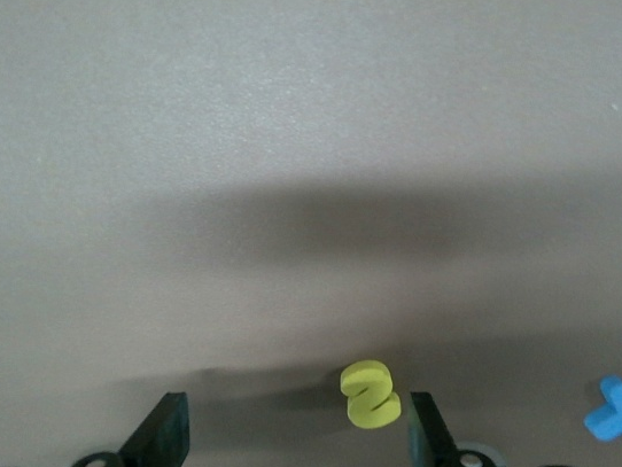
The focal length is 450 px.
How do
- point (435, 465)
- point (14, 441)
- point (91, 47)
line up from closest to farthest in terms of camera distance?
point (435, 465), point (91, 47), point (14, 441)

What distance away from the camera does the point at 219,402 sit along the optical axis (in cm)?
17.6

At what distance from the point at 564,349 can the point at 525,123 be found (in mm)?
89

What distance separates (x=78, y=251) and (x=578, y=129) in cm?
18.9

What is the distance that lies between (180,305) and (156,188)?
4.5 cm

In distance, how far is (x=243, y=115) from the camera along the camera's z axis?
159 millimetres

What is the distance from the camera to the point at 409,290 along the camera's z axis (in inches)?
6.57

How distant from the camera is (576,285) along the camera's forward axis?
164mm

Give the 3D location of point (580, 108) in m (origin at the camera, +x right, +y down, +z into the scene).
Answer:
(0.096, -0.045, 0.155)

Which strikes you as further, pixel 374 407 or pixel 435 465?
pixel 374 407

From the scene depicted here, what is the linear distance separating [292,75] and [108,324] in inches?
4.57

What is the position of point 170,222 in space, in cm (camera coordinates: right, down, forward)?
(-5.2, -0.4, 16.6)

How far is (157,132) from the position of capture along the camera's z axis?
16.1 cm

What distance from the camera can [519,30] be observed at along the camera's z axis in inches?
5.97

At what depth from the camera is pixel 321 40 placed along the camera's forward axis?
6.07 inches

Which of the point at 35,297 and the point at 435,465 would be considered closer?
the point at 435,465

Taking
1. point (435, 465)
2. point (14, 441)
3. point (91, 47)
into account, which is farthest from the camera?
point (14, 441)

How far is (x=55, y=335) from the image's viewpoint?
17.4cm

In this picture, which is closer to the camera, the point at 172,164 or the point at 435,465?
the point at 435,465

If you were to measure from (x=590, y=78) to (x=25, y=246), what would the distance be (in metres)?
0.214

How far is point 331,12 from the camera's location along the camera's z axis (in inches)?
6.01

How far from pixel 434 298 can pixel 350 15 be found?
10.6 cm

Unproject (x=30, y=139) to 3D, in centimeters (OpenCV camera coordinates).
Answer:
(-10.1, -3.4, 16.3)
